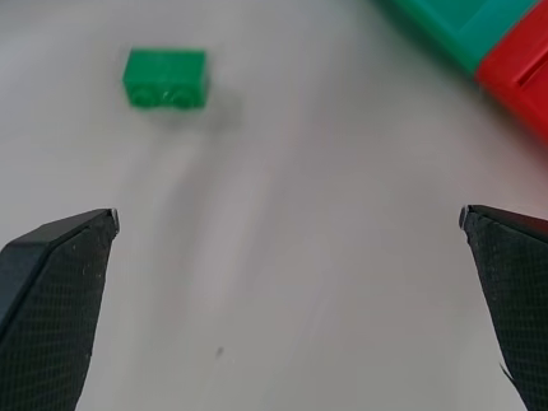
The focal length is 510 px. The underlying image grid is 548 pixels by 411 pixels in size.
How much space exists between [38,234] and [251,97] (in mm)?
149

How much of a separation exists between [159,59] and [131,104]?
0.86 inches

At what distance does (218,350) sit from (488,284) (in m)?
0.091

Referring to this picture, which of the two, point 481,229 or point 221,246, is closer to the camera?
point 481,229

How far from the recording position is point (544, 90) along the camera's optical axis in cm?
17.0

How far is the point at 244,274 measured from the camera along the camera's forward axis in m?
0.173

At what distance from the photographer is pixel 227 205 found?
18.8cm

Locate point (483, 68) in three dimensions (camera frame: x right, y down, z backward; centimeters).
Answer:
(7.6, -5.0, -18.1)

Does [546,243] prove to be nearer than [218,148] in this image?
Yes

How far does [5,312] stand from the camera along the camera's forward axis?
0.062 meters

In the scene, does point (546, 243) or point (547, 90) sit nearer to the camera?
point (546, 243)

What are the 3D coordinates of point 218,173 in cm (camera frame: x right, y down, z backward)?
(-2.2, -1.3, -19.6)

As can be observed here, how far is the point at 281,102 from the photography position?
0.214m

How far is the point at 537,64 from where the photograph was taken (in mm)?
170

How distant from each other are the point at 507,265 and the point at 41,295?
73mm

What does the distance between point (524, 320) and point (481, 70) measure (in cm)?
12.7

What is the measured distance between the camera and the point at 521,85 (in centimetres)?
17.4

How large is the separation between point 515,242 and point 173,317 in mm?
112

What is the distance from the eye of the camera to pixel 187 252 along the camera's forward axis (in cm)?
17.8

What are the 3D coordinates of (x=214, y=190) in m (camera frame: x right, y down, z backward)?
(-0.023, -0.006, -0.192)

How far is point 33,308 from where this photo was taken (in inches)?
2.58
